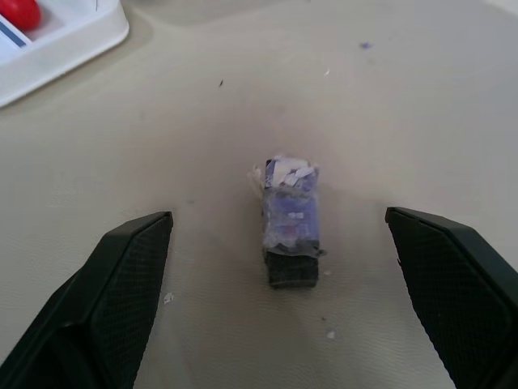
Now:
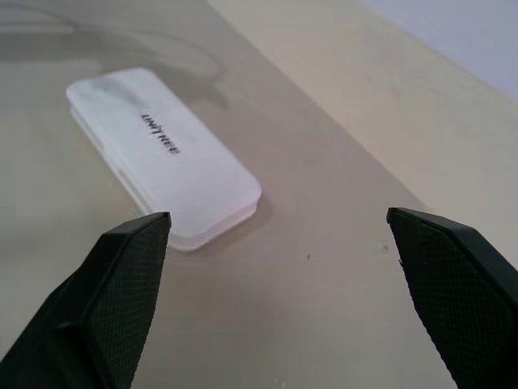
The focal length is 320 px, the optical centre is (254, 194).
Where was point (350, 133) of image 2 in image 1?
out of view
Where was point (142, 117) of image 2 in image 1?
out of view
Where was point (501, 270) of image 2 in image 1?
on the gripper
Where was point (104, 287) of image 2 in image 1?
on the gripper
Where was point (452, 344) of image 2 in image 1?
on the gripper
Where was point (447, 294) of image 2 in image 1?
on the gripper
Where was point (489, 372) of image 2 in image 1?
on the gripper
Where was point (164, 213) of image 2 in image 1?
on the gripper
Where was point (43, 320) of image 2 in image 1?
on the gripper
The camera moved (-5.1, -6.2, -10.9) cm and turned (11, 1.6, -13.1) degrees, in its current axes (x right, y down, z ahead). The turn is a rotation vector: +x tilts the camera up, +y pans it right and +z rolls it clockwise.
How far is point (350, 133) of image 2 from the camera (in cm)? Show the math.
Match in image 1: out of view, so can't triangulate
Depth by eye ≈ 38.1 cm
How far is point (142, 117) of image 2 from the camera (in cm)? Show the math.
Match in image 1: out of view, so can't triangulate
Depth by eye ≈ 28.5 cm
